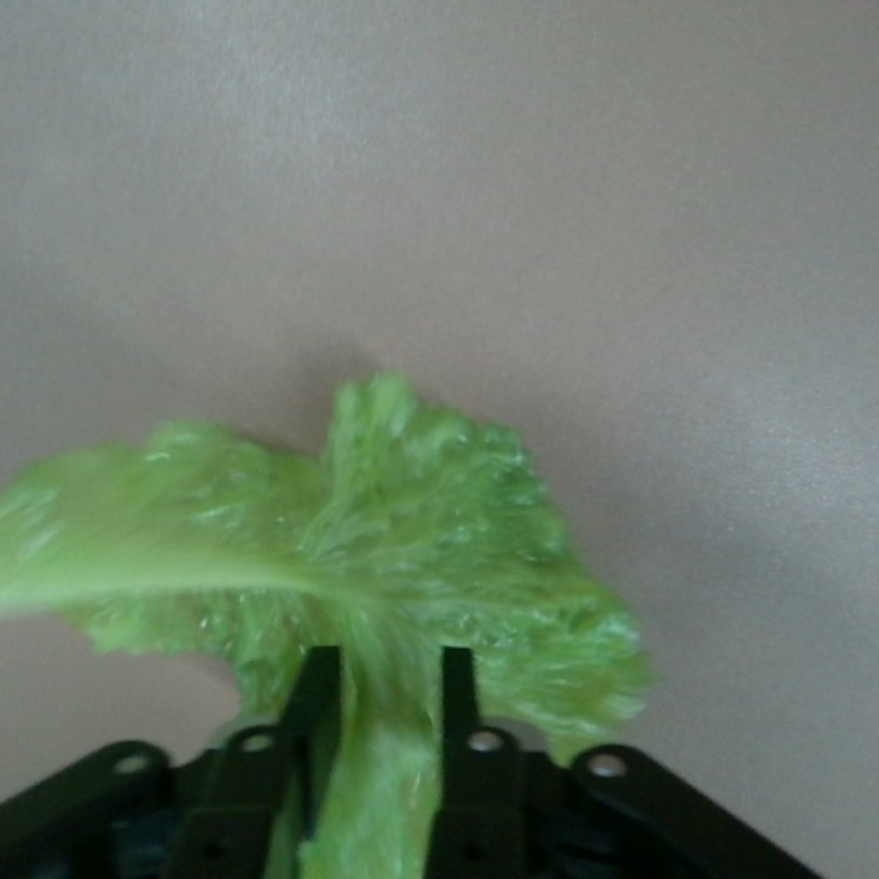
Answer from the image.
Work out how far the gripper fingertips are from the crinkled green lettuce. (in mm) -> 40 mm
